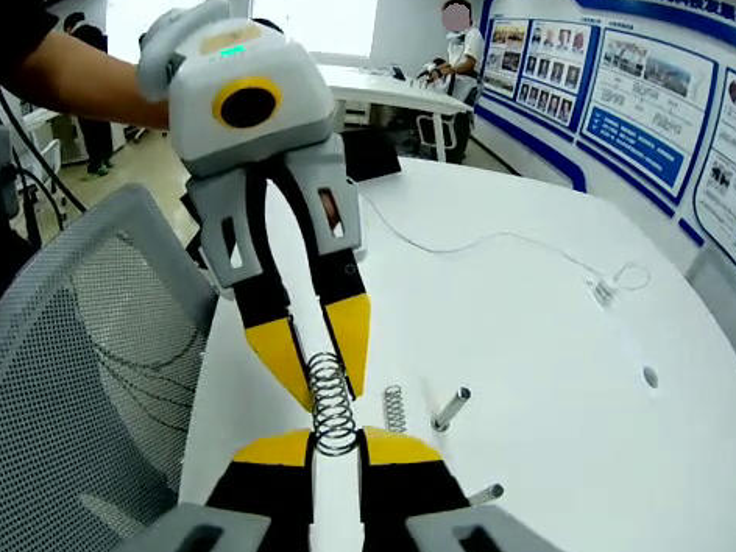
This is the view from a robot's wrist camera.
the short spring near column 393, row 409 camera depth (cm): 28.0
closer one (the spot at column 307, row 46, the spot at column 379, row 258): spot at column 379, row 258
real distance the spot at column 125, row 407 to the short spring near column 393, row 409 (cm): 24.8
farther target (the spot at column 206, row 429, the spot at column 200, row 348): spot at column 200, row 348
